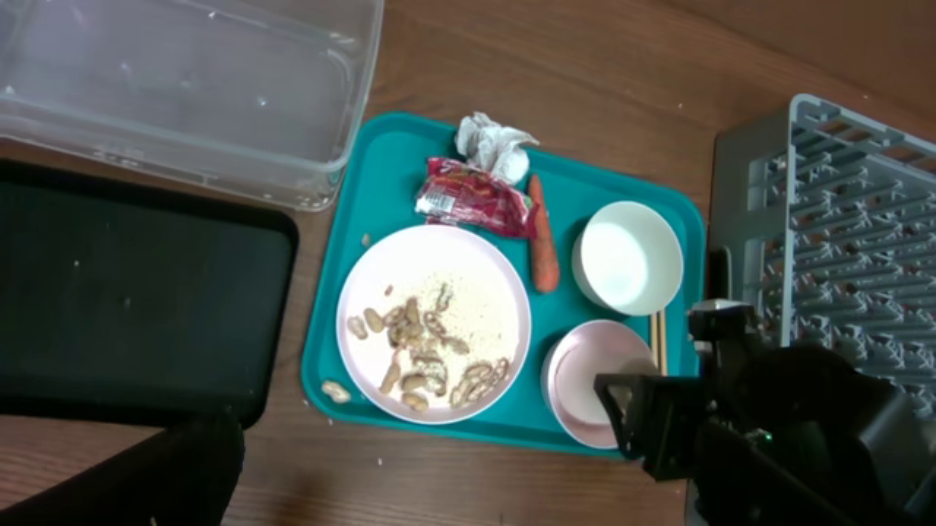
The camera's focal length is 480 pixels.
(1) What is the separation between the fingertips and the black tray @ x=148, y=269? Reply in plain English.
Solution: Around 0.421 metres, I'd say.
(2) The distance from the gripper fingertips to the white plate @ x=427, y=249 is what? Reply in plain English.
Solution: 0.375 metres.
(3) How far forward along the tool axis does the teal tray @ x=401, y=139 sit relative to the gripper's fingertips? Reply in plain English.
Solution: The teal tray @ x=401, y=139 is 0.427 metres ahead.
